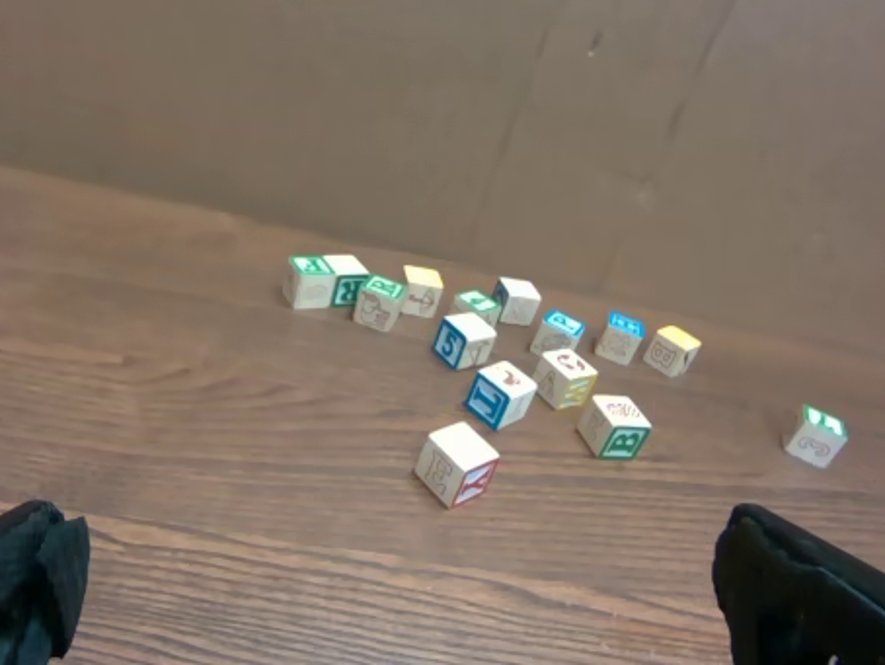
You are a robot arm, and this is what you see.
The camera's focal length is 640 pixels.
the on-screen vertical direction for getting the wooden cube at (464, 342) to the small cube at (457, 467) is down
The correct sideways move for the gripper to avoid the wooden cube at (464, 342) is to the left.
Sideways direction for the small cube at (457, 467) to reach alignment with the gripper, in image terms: left.
